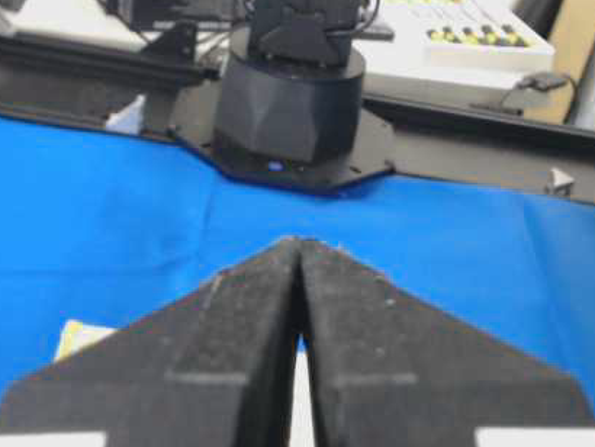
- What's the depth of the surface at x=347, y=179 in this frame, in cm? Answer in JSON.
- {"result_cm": 77.2}
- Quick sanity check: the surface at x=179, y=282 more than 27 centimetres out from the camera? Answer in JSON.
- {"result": true}
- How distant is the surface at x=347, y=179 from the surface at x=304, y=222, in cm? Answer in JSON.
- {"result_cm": 6.5}
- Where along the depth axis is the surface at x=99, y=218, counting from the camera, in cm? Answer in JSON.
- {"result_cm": 69.3}
